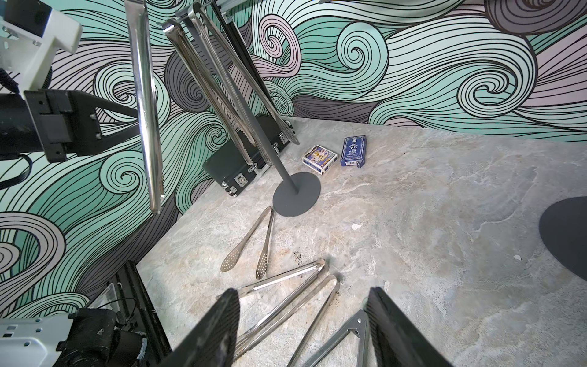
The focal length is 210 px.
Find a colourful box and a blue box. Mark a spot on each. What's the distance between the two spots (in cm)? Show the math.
Colourful box: at (319, 158), depth ≈ 60.6 cm
Blue box: at (355, 143), depth ≈ 59.0 cm
Offset across the image ≈ 11.0 cm
Depth offset = 60.6 − 59.0 = 1.6 cm
Total distance = √(offset across the image² + depth offset²) = √(11.0² + 1.6²) = 11.1 cm
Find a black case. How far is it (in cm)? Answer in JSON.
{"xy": [225, 166], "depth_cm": 69.0}
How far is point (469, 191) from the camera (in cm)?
40.8
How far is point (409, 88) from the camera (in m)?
0.519
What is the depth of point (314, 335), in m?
0.354
